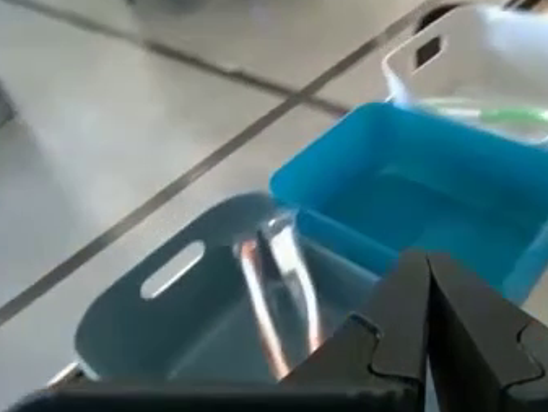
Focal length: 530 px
From where this photo was taken, how far away is the spot at pixel [15, 298]? Round it. Reply in plain English.

Approximately 6ft.

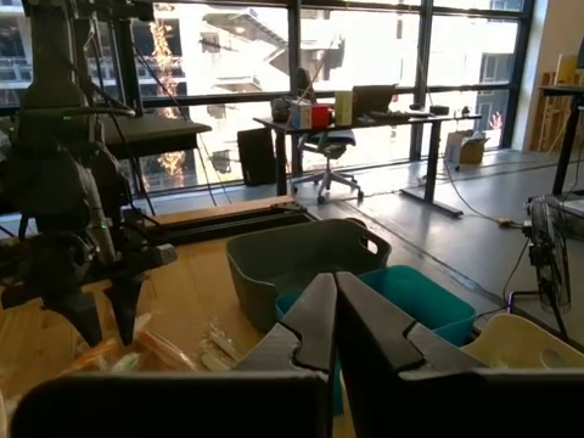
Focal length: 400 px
From where this photo was taken, how far away is the spot at pixel [284, 67]? Round it. Reply in plain English.

Approximately 12ft.

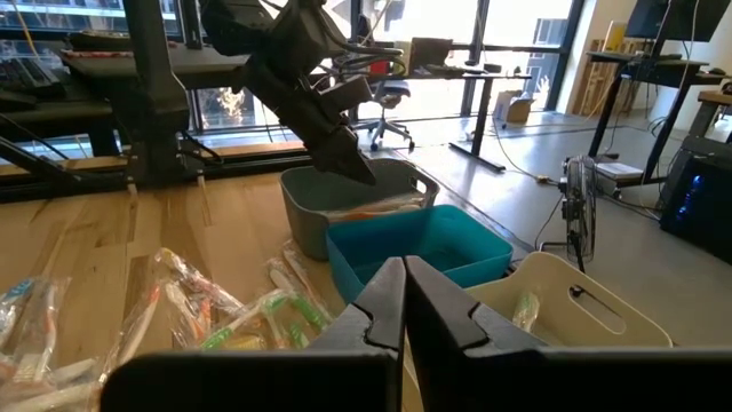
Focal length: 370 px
From where this photo was taken, how far away is the spot at pixel [707, 321]? Round it. Reply in plain English.

Approximately 5ft.

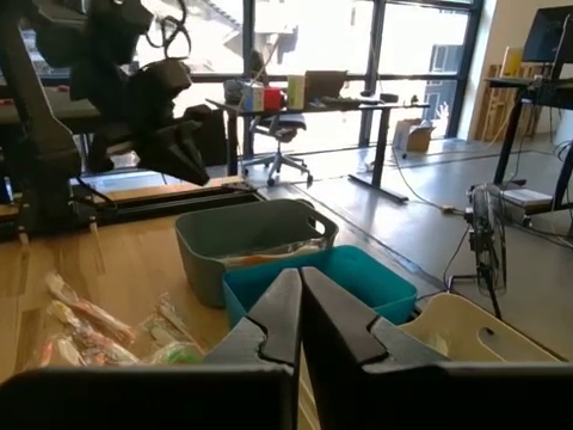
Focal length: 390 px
From where this photo was taken, how far away is the spot at pixel [460, 139]? Round it. Reply in plain English.

Approximately 17ft.

